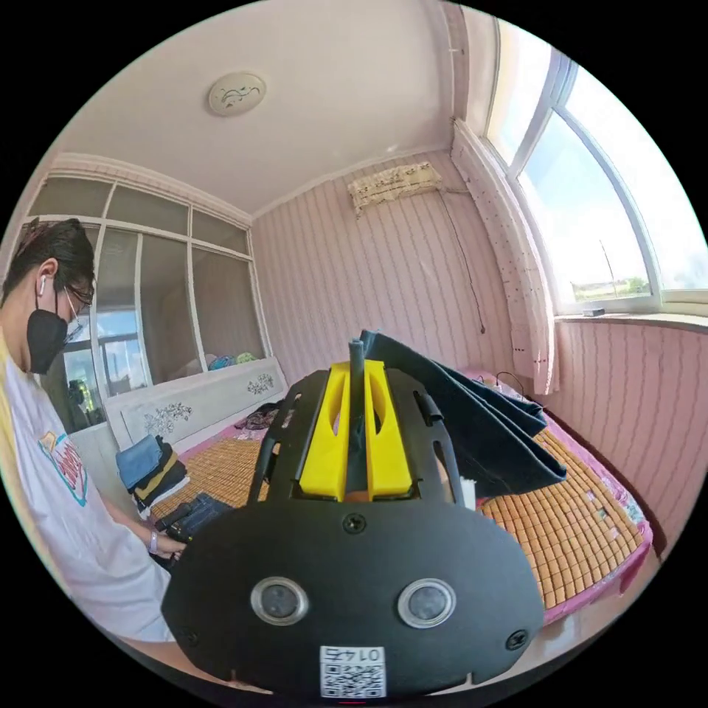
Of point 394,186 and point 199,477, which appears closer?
point 199,477

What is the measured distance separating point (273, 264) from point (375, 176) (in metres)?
1.53

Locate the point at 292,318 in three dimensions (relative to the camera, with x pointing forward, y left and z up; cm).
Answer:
(232.4, 75.3, 50.2)

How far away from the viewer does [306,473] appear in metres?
0.06

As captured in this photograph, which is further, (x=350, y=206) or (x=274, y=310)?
(x=274, y=310)

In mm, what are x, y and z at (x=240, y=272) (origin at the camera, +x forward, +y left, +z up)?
(2208, 1454, 1103)

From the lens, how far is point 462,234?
1.62 metres

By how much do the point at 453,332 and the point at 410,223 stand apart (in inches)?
45.88

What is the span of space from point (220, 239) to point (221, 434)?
2.16m

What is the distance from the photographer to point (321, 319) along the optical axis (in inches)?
87.33

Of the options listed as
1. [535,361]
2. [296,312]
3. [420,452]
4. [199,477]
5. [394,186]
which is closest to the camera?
[420,452]

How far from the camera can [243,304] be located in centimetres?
221.8

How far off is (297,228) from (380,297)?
132.9 cm

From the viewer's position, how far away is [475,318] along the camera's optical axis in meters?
1.75

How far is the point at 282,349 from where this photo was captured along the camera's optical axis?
2.43 meters

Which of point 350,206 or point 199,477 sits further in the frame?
point 350,206

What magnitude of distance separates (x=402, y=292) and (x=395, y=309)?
0.584 feet

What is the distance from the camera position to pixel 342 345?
2.19 metres

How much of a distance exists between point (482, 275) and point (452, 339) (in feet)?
2.27

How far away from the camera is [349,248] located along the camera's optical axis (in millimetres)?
1980

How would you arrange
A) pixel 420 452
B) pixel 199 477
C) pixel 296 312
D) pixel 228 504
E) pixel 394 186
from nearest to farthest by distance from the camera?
pixel 420 452 < pixel 228 504 < pixel 199 477 < pixel 394 186 < pixel 296 312

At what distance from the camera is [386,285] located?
6.383 ft

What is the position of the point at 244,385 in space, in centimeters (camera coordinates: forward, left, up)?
(191.3, 113.7, -24.4)
